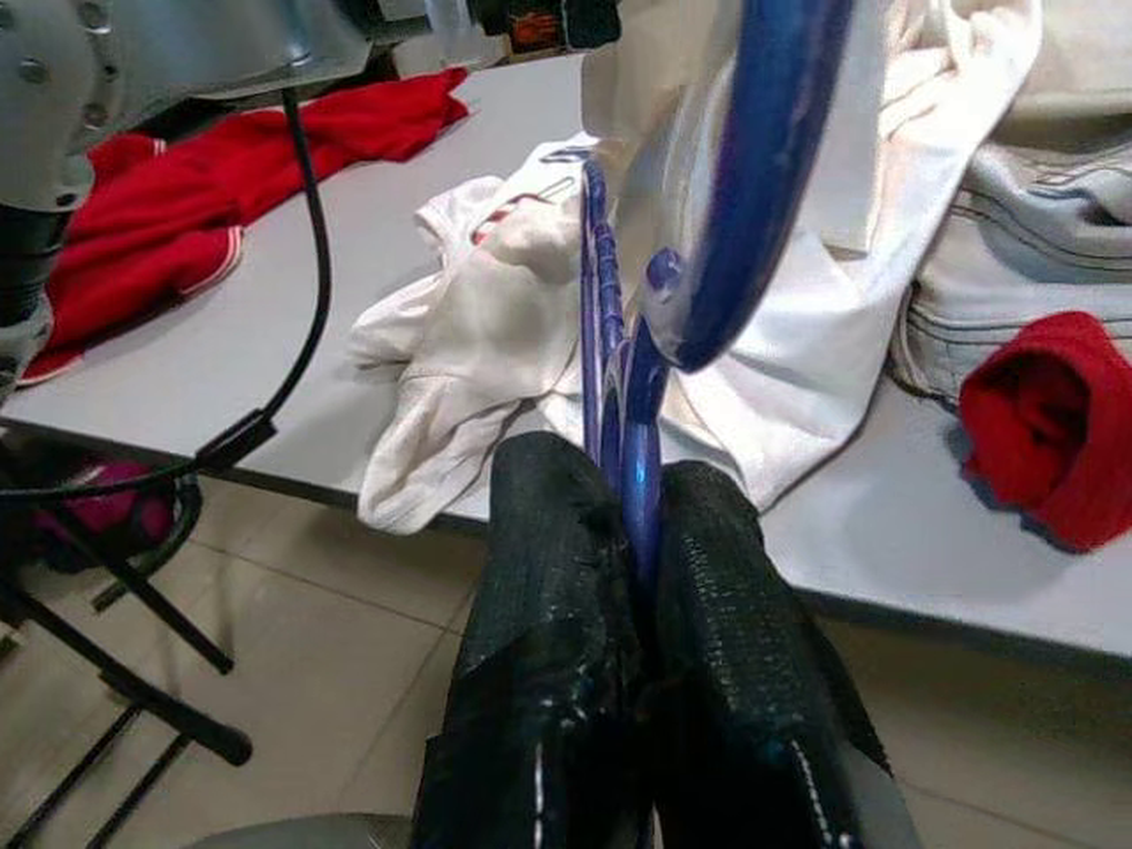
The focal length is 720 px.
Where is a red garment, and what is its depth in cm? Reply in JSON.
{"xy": [1047, 405], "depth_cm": 22.5}
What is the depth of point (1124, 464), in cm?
20.0
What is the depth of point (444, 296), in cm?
37.8
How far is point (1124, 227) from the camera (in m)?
0.225
